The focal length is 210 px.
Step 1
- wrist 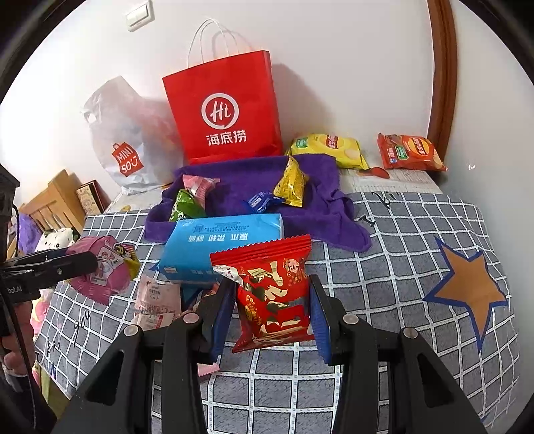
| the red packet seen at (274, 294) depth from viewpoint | 3.9 inches. |
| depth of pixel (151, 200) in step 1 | 17.5 inches. |
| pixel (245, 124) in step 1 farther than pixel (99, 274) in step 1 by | 10.6 inches. |
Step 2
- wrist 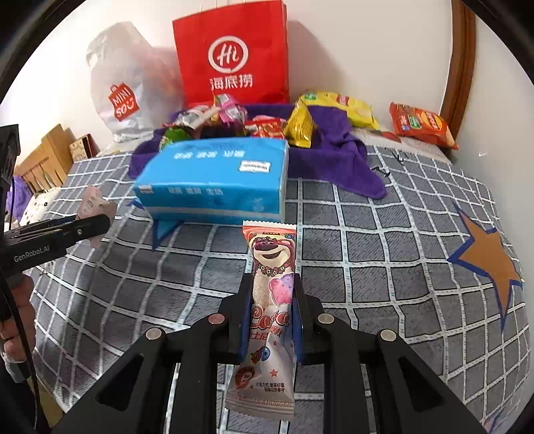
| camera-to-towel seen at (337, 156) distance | 8.7 inches. |
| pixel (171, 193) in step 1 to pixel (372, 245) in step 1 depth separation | 4.7 inches. |
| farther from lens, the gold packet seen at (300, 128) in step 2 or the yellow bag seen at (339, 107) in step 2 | The yellow bag. |
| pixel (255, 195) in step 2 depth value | 6.6 inches. |
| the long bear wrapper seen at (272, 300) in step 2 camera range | 3.8 inches. |
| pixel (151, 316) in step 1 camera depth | 8.3 inches. |
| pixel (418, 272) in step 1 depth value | 8.9 inches. |
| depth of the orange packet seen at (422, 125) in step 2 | 13.6 inches. |
